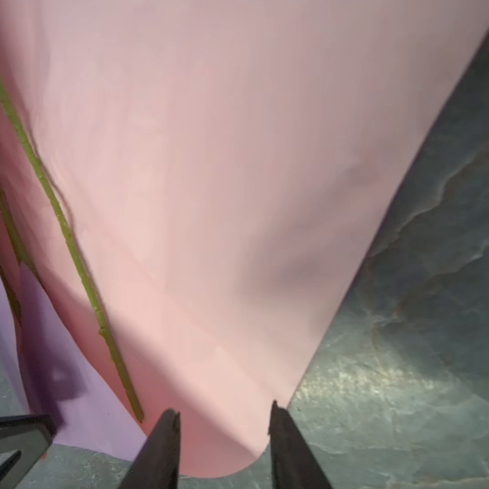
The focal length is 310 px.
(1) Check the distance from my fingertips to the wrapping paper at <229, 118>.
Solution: about 11.2 cm
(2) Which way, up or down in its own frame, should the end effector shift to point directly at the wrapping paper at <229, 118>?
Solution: up
